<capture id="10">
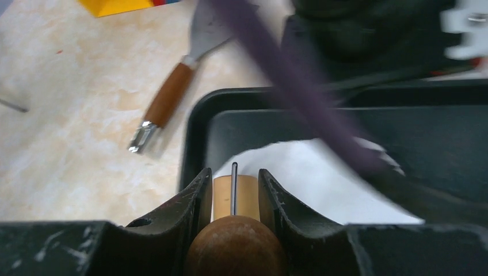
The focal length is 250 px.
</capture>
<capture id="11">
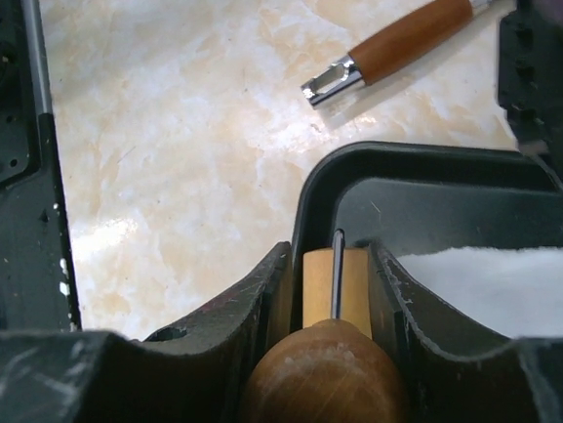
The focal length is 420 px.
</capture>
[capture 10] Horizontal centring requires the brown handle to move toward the right.
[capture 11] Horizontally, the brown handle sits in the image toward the right.
